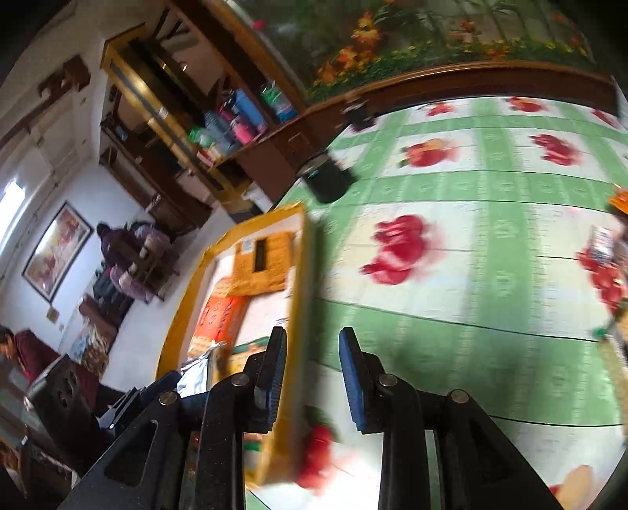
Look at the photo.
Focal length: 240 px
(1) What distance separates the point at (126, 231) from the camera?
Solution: Close to 2211 mm.
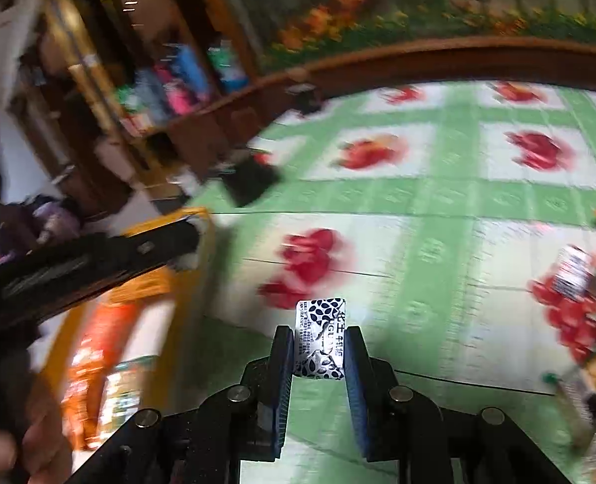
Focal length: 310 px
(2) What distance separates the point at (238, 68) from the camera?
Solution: Close to 1285 mm.
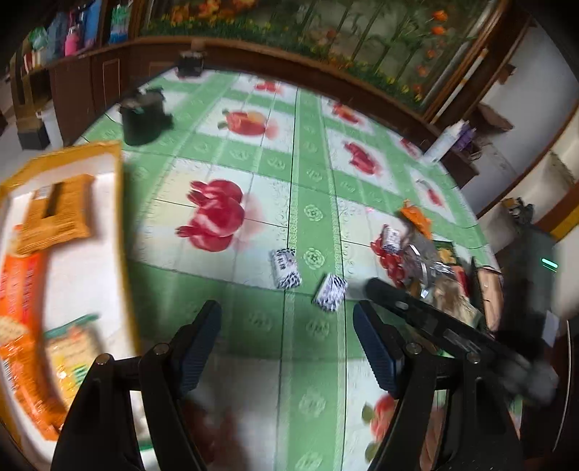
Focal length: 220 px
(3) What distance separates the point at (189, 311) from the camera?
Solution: Close to 155 mm.
